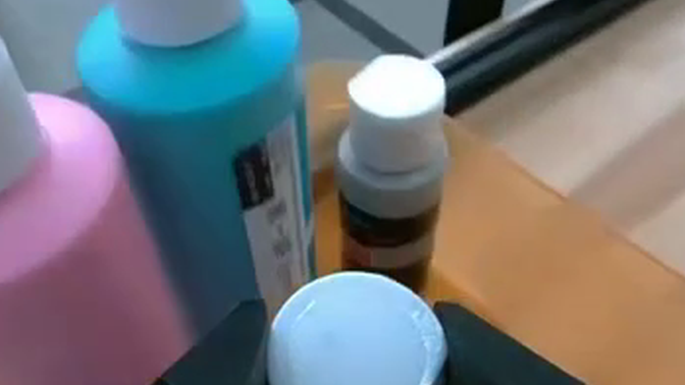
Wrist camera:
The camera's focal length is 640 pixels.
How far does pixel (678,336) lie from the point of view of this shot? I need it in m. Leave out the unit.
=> 0.239
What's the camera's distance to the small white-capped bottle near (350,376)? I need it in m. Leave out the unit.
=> 0.090
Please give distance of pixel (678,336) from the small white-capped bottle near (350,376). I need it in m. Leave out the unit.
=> 0.194
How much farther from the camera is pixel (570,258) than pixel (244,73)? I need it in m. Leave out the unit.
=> 0.138
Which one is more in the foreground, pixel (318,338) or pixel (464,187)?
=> pixel (318,338)
